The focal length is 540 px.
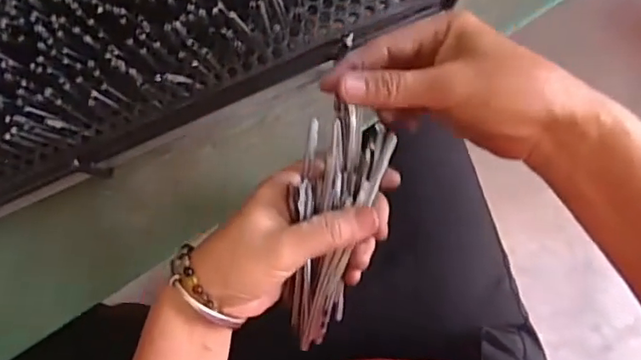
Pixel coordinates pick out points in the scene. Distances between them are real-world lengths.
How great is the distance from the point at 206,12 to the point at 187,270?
0.168 meters

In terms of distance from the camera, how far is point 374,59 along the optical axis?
0.321 meters

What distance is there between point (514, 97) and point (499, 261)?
0.846ft

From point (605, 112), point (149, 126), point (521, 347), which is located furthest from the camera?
point (521, 347)

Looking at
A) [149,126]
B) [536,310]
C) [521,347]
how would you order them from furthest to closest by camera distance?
[536,310]
[521,347]
[149,126]

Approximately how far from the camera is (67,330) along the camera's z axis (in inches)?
20.04

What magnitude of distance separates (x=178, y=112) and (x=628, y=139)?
28.1 cm

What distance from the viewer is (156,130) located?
40.7cm

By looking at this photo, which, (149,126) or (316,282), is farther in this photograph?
(149,126)

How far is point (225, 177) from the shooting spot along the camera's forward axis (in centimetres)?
45.2

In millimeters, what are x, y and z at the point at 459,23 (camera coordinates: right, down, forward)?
(74, -87, 309)

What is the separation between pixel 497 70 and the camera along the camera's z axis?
297 mm

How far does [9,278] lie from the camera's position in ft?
1.448

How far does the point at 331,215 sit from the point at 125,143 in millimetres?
182

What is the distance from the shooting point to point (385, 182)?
0.334 m

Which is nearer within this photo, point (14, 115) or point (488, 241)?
point (14, 115)

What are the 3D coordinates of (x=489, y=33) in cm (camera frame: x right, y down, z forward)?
(8.7, -7.9, 30.1)

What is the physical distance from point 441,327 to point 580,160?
0.200 metres

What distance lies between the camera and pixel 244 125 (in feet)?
1.504

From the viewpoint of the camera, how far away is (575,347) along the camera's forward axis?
3.606 ft

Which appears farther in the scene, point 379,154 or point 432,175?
point 432,175

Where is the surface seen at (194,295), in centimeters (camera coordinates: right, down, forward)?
(-7.6, 6.8, 31.5)

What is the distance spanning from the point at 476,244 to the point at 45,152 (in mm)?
365
